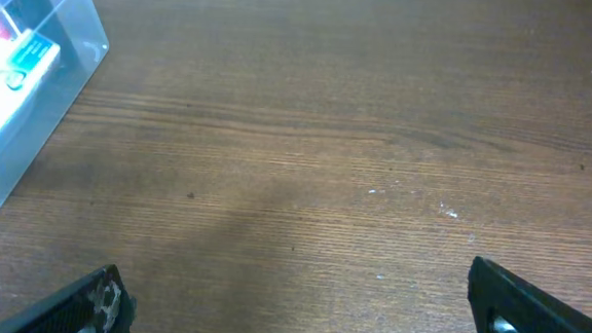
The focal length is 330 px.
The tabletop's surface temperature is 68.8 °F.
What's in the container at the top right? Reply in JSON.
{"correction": "The container is at the top left, not the top right", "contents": "a white and teal item and something pinkish, partly visible"}

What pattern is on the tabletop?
Brown wood grain lines

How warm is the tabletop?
68.8 °F

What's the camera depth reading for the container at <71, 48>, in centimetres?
25.9

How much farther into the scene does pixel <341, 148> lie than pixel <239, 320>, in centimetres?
7.3

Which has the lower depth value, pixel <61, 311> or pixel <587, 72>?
pixel <61, 311>

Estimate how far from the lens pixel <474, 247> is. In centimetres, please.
22.3

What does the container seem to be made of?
Translucent plastic

